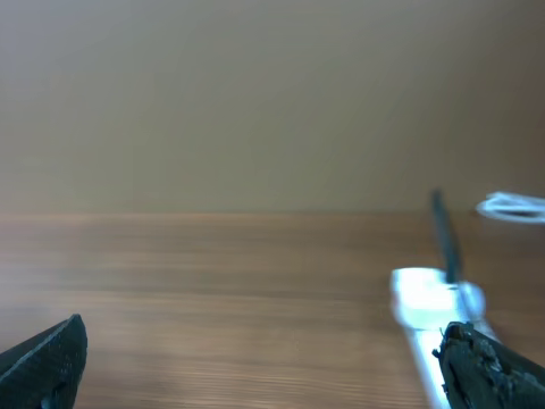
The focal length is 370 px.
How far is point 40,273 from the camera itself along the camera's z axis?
485mm

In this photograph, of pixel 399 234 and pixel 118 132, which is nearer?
pixel 399 234

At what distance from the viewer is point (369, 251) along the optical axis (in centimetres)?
51.4

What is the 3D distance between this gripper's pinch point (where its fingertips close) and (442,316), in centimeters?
28.5

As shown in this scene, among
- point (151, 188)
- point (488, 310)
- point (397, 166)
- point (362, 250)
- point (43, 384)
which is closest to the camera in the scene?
point (43, 384)

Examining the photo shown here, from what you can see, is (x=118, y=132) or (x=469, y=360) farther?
(x=118, y=132)

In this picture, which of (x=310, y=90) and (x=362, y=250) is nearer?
(x=362, y=250)

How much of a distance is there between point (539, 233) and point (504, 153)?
0.432ft

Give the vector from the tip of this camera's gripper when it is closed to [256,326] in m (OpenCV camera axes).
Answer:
(-0.015, 0.092, 0.288)

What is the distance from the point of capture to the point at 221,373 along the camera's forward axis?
32.8 cm

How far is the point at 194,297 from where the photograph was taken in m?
0.432

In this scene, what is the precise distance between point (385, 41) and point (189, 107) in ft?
1.019

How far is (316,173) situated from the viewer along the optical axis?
2.029 ft

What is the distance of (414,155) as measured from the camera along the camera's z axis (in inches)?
23.50

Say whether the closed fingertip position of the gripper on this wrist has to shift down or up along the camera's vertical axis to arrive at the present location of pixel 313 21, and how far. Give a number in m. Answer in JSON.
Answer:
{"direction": "up", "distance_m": 0.296}

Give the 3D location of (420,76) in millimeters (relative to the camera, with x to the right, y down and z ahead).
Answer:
(219, -189, 547)

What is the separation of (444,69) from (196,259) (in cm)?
45.0

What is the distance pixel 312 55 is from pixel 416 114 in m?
0.183

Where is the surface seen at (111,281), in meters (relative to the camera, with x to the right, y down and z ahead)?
(-0.205, 0.098, 0.464)

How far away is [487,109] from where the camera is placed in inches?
22.11

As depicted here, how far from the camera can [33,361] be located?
0.072m

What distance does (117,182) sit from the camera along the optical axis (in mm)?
645

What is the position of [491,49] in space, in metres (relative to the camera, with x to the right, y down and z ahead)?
(0.311, -0.221, 0.527)

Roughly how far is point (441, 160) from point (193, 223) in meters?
0.417

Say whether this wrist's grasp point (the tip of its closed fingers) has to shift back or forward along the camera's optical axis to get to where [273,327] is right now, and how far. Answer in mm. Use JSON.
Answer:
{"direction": "forward", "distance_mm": 285}

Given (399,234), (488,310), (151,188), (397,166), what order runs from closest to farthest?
(488,310)
(399,234)
(397,166)
(151,188)

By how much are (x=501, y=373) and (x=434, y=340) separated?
0.285m
